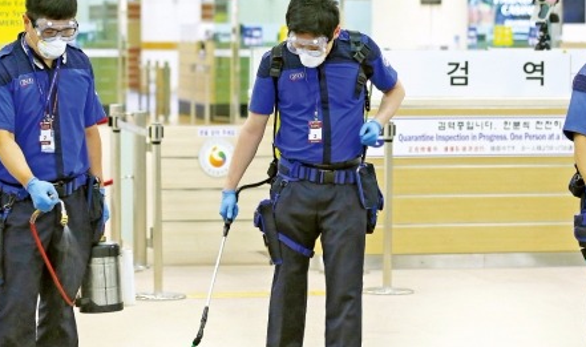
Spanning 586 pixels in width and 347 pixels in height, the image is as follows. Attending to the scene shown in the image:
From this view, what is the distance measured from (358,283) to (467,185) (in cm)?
626

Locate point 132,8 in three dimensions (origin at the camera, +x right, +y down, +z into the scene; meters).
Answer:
(-3.48, -3.57, 51.99)

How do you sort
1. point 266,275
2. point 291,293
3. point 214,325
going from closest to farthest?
point 291,293, point 214,325, point 266,275

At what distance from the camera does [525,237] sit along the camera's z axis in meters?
15.4

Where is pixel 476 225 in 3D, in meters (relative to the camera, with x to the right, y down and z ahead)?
(1.17, 0.33, 15.30)

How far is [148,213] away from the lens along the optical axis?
17311 mm

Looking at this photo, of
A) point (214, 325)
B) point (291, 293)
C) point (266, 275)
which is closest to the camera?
point (291, 293)

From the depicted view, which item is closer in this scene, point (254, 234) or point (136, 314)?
point (136, 314)

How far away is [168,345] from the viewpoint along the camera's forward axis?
439 inches

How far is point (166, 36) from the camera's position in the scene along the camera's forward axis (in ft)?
168

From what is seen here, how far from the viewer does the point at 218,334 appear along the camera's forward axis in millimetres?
11567

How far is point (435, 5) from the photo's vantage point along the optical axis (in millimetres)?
26744

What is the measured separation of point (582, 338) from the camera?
11.5 meters

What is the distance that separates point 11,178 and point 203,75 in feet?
86.5

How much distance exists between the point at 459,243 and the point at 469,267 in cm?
17

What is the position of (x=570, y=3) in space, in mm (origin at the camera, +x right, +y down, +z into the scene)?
(4922, -3015, 42432)

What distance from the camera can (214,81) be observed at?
34223 mm

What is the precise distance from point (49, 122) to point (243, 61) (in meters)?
24.6

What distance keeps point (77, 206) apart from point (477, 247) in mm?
7172

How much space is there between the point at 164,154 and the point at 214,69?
756 inches

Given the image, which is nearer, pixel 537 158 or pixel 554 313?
pixel 554 313

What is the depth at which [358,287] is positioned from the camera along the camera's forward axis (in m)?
9.03

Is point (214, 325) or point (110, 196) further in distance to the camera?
point (110, 196)
